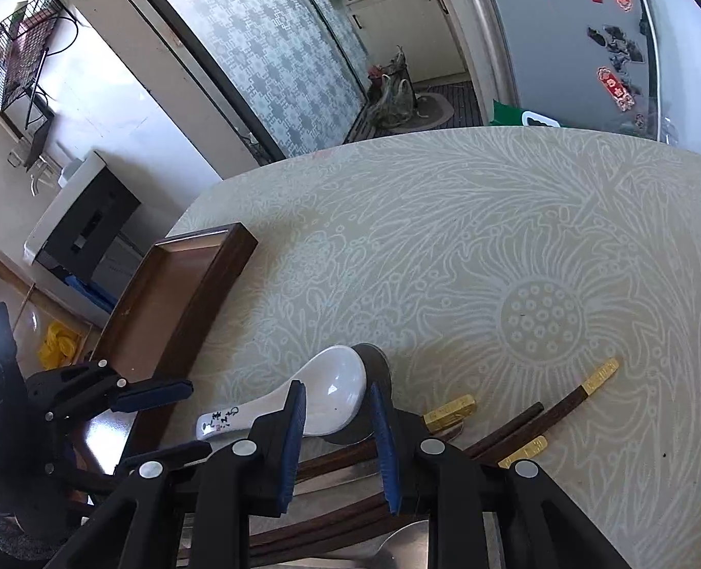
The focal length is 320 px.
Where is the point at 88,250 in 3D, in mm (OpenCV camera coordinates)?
(-789, -120, 705)

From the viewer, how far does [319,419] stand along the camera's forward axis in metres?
0.131

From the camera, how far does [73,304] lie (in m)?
0.897

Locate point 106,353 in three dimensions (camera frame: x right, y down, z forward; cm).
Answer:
(-28.5, 7.6, 28.1)

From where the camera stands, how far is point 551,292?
14.0 centimetres

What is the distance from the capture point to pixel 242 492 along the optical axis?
6.0 cm

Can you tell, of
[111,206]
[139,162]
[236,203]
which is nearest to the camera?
[236,203]

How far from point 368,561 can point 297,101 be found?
1.252 metres

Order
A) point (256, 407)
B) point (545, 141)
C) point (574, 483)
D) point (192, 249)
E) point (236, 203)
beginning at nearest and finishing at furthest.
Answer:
1. point (574, 483)
2. point (256, 407)
3. point (545, 141)
4. point (192, 249)
5. point (236, 203)

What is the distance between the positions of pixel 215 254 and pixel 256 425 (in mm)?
192

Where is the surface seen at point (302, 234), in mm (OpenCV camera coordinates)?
(-39, -42, 258)

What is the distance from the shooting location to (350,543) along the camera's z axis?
10.5 centimetres

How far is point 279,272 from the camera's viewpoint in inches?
9.47

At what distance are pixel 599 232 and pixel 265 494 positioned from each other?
0.208 m

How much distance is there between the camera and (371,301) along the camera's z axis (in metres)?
0.186

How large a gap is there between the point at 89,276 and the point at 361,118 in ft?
4.590

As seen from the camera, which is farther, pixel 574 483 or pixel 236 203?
pixel 236 203

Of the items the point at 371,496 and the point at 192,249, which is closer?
the point at 371,496

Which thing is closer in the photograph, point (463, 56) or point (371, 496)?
point (371, 496)

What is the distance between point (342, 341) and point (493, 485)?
123 millimetres

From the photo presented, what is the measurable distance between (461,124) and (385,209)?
1.386m

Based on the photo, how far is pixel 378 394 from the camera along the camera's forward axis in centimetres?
10.9

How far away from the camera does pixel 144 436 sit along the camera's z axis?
177 mm
